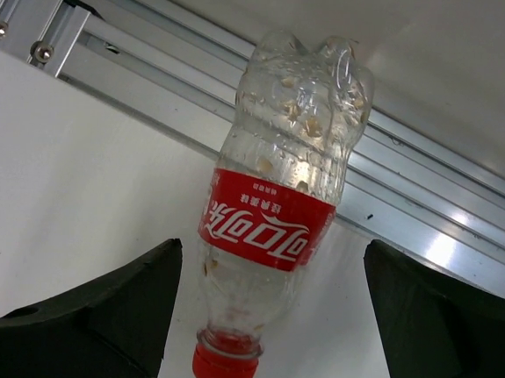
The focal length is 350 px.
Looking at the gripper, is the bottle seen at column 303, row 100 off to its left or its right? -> Going by the photo, right.
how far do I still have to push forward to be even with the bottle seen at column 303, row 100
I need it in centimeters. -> Close to 3.9 cm.
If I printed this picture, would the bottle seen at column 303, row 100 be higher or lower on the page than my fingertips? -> In the picture, the bottle seen at column 303, row 100 appears higher than the fingertips.
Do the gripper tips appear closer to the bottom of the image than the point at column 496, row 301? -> No.
